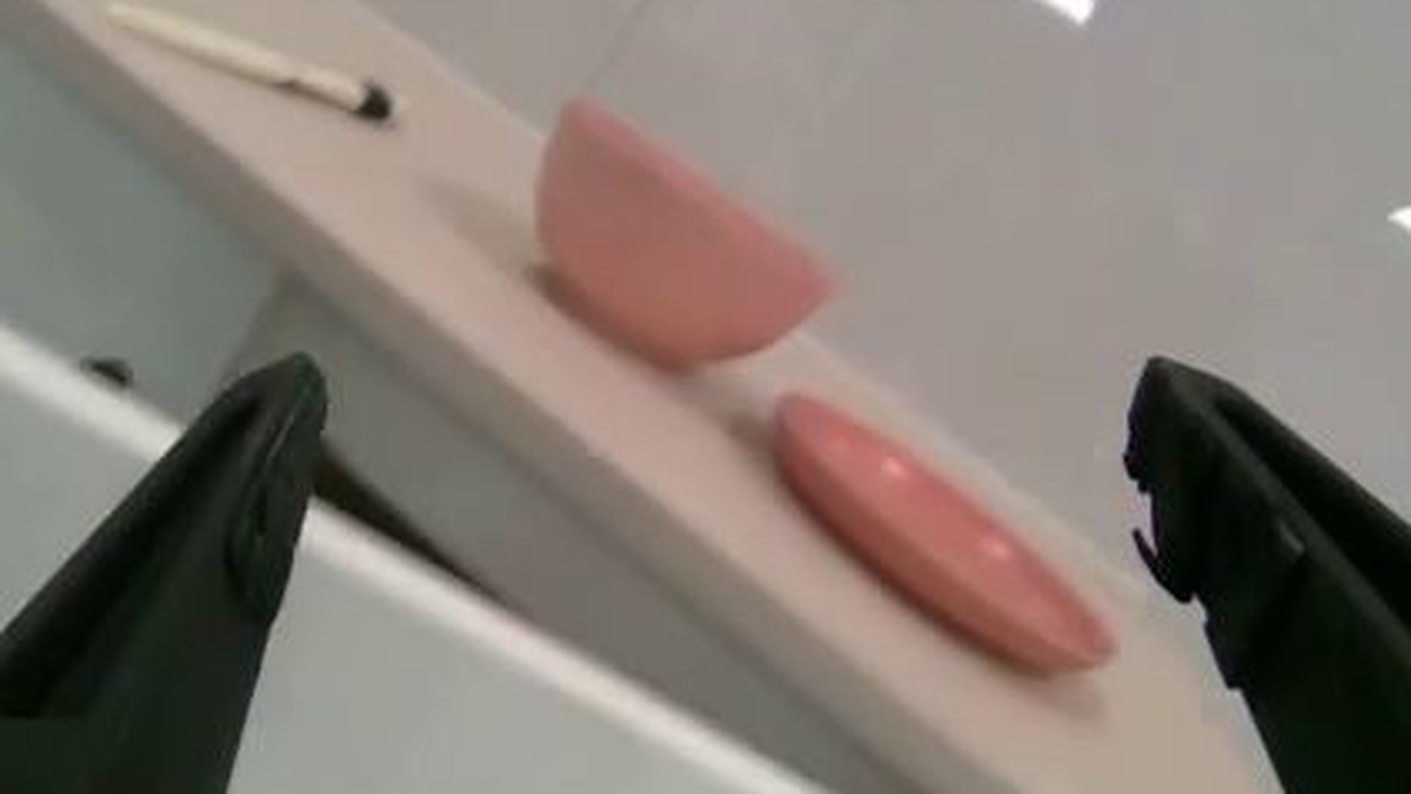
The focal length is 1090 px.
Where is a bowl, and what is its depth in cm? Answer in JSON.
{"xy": [668, 235], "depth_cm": 41.3}
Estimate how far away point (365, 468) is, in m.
0.363
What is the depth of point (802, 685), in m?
0.294
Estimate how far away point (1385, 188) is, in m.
0.743
